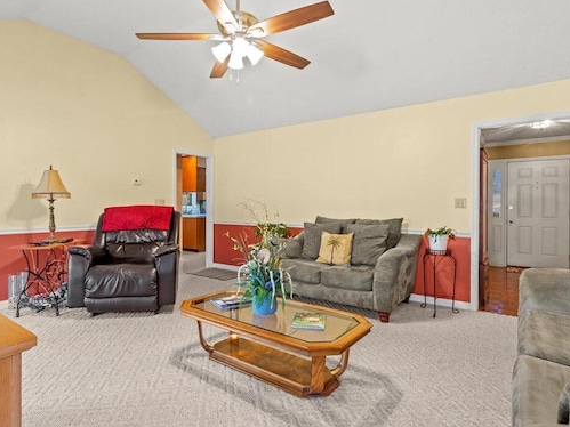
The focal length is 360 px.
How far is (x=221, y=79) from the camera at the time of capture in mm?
4684

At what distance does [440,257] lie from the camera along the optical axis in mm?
4126

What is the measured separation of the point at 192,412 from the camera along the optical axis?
1894mm

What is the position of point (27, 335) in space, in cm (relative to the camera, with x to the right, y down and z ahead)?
(-55, 26, 73)

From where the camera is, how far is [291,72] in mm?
4306

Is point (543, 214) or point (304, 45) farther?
point (543, 214)

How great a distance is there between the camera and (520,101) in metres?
3.72

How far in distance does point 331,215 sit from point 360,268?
4.61 ft

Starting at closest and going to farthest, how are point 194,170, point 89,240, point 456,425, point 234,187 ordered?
point 456,425 → point 89,240 → point 234,187 → point 194,170

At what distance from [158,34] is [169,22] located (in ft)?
4.87

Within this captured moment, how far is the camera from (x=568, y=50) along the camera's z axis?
127 inches

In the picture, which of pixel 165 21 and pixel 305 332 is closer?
pixel 305 332

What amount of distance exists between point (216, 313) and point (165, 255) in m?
1.44

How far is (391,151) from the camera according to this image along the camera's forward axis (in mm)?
4437

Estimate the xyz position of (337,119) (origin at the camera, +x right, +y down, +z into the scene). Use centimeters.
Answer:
(69, -125, 483)

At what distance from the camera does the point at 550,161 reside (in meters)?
6.30

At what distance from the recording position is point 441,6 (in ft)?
10.0

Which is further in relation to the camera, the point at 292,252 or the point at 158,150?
the point at 158,150

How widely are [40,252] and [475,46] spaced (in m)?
5.05

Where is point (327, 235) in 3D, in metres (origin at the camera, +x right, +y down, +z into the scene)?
(0.47, 0.25, 4.12)

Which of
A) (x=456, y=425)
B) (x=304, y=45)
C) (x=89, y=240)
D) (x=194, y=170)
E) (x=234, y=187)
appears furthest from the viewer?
(x=194, y=170)

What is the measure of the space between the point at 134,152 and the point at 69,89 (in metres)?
1.09

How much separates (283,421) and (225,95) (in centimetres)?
428
